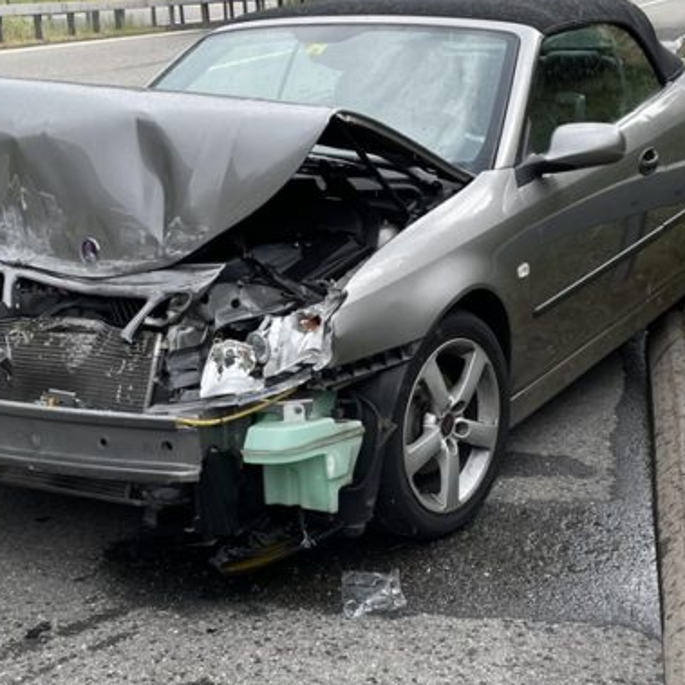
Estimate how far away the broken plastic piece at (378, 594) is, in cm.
434.8
